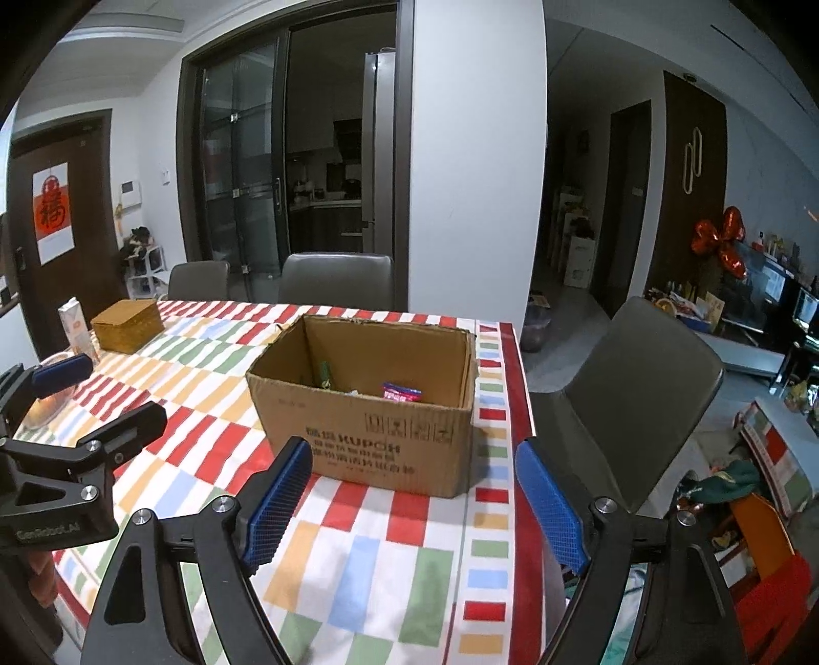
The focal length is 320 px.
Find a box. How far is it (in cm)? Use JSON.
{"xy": [371, 439], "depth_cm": 30.2}
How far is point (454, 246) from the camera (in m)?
1.41
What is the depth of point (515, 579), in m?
0.25
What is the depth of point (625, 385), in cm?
62.1
